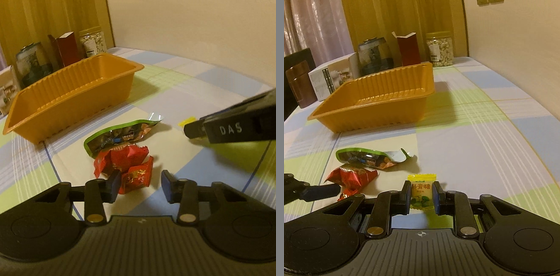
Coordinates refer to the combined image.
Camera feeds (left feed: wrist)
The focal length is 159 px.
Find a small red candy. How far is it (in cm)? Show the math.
Pixel: (138, 177)
Opposite edges: (131, 167), (143, 187)
Span in pixels = √((143 − 131)² + (187 − 167)²) = 23 px
Physical span ≈ 2.4 cm
Distance from the camera = focal length × physical span ÷ span in pixels = 159 × 2.4 ÷ 23 = 16.6 cm
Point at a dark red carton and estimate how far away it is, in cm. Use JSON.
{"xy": [68, 48], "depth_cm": 44.7}
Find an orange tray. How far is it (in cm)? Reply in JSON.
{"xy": [46, 110], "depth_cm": 20.3}
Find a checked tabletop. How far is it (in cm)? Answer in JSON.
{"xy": [188, 89], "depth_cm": 31.0}
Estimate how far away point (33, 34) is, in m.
0.417
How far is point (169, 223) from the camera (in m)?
0.057
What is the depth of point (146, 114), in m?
0.264
